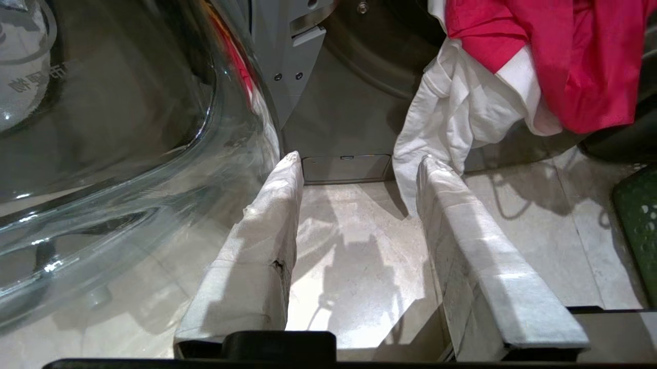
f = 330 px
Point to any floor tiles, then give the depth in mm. (354, 255), 694 mm
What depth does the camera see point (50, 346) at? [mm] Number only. 625
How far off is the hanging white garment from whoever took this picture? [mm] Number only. 324
